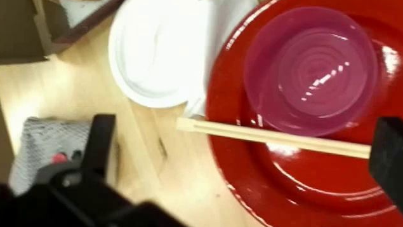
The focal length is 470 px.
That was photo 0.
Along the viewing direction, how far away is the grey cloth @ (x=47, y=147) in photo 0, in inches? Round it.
The camera is 24 inches from the grey cloth @ (x=47, y=147) in photo 0.
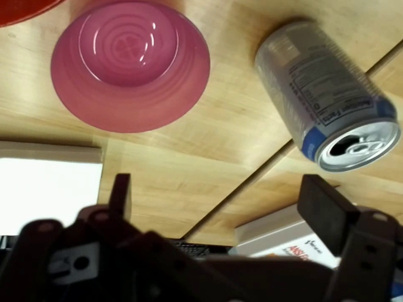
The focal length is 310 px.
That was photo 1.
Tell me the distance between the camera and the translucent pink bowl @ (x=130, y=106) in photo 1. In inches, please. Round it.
Depth: 11 inches.
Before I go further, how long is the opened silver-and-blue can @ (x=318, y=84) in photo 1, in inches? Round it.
I make the opened silver-and-blue can @ (x=318, y=84) in photo 1 about 5 inches.
